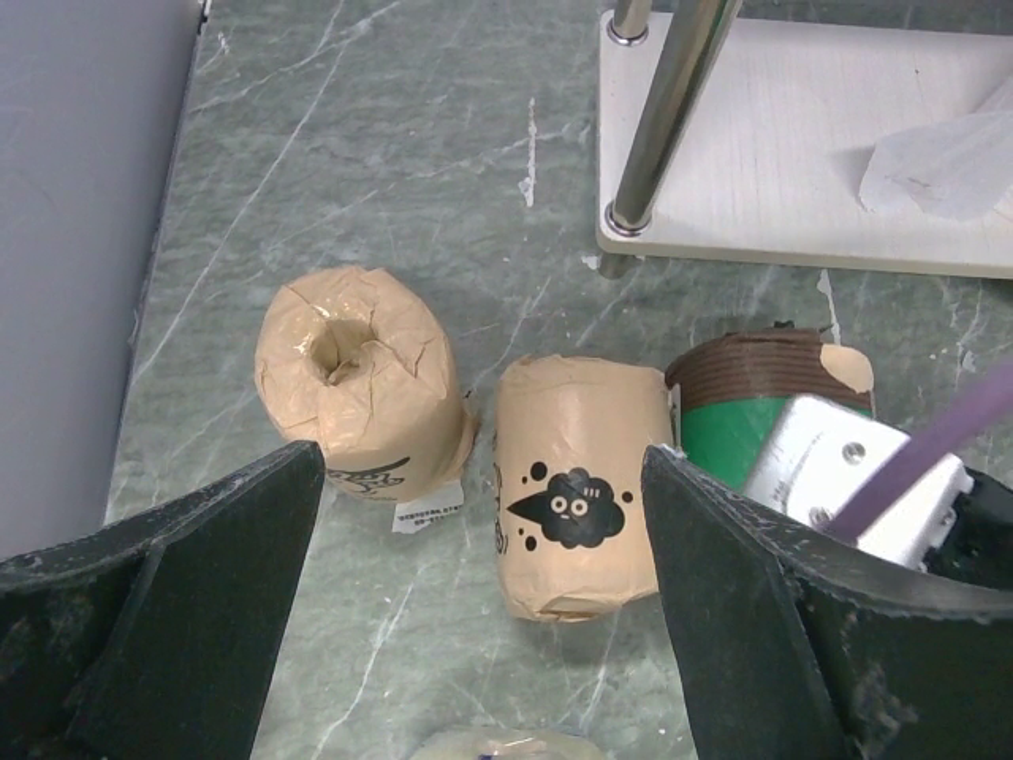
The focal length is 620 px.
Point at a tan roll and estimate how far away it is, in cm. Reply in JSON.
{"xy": [356, 372], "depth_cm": 31.7}
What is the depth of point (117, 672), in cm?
8.2
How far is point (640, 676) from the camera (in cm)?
37.7
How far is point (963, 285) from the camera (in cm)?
46.8
